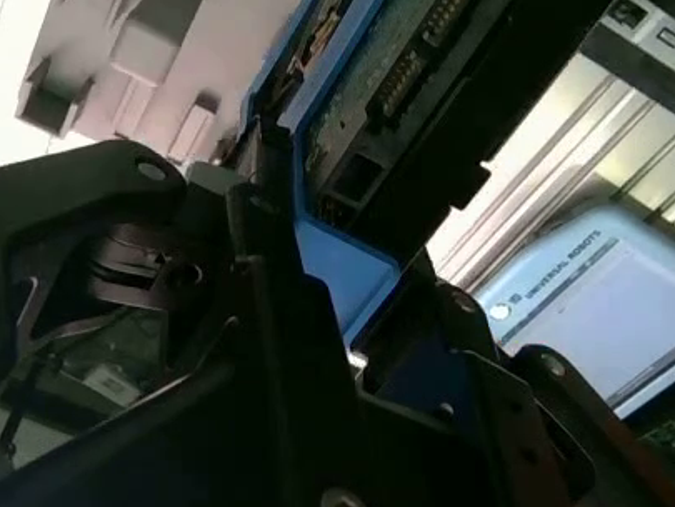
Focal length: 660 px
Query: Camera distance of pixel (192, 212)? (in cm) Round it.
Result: Pixel (192, 212) lies at roughly 11 cm from the camera.
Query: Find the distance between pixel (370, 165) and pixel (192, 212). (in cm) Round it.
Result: The distance from pixel (370, 165) to pixel (192, 212) is 3 cm.
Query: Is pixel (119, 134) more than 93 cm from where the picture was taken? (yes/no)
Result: No.
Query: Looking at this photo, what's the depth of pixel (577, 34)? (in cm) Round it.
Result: The estimated depth of pixel (577, 34) from the camera is 11 cm.
